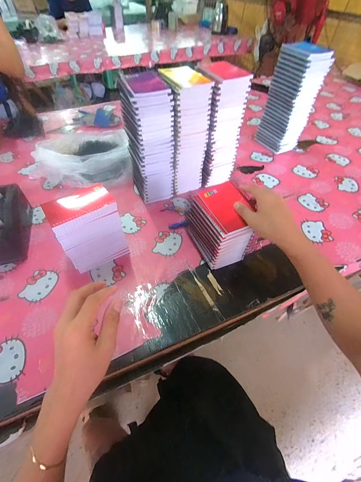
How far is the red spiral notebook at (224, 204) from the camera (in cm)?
47.7
